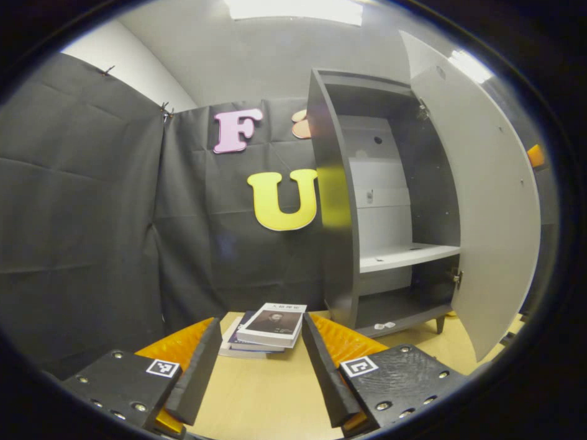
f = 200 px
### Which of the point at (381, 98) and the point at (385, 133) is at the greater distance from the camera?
point at (385, 133)

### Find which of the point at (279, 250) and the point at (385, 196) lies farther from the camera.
point at (279, 250)

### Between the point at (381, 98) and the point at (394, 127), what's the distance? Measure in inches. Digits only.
7.7

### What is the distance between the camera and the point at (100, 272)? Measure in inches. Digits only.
17.0

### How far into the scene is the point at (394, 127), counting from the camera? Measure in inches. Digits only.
28.0

